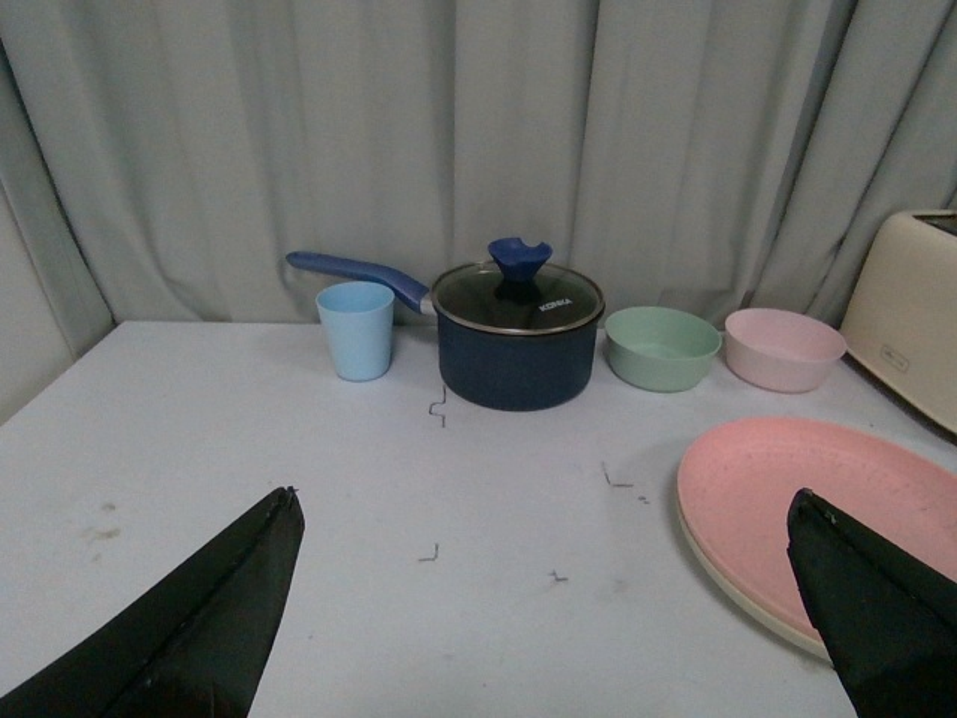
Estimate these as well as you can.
Measured sideways from the fingers, the position of the pink plate at <763, 501> is 21.1 cm to the right.
To aim directly at the pink plate at <763, 501>, the end effector must shift, in its own camera frame, down.
In the gripper's forward direction, the gap from the tips to the pink plate at <763, 501> measures 26.5 cm.
